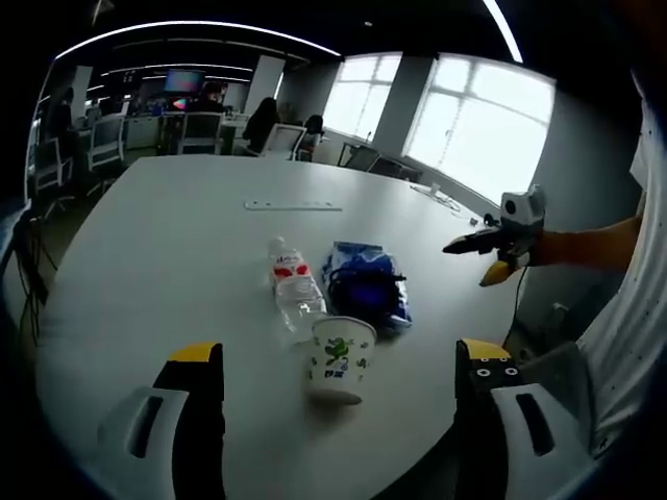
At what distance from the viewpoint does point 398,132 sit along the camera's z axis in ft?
9.12

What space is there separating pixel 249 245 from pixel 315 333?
234 millimetres

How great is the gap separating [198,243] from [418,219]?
0.78 m

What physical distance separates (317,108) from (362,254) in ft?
16.87

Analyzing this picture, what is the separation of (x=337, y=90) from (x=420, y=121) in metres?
2.39

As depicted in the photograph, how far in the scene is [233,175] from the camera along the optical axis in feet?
2.22

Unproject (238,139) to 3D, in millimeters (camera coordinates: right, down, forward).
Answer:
(-1420, -1530, 2572)

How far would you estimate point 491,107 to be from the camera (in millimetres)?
1715

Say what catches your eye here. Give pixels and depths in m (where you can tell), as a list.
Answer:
- large white worktop (178, 260): 0.285 m
- clear plastic bottle (295, 286)
- long flat white strip (293, 205): 0.588 m
- paper cup (340, 359): 0.186 m

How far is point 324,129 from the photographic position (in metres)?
4.14

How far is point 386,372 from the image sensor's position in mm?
243

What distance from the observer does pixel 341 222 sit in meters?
0.58

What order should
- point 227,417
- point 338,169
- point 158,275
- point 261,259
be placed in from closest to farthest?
1. point 227,417
2. point 158,275
3. point 261,259
4. point 338,169

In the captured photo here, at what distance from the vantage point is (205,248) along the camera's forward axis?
333 mm

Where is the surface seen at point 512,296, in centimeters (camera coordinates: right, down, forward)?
(55.7, 15.5, 53.4)

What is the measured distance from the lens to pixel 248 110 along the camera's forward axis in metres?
4.56

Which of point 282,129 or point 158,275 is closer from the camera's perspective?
point 158,275

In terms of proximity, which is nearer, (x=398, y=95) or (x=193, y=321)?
(x=193, y=321)
